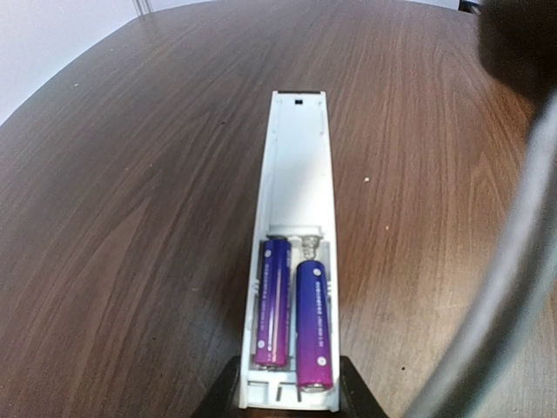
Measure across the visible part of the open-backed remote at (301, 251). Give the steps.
Actual size: about 2.9 cm
Edge pixels: (251, 251), (336, 251)
Size in the image = 336 - 251 = 85 px
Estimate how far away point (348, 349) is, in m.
0.10
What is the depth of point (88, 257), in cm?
13.7
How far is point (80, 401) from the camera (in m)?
0.09
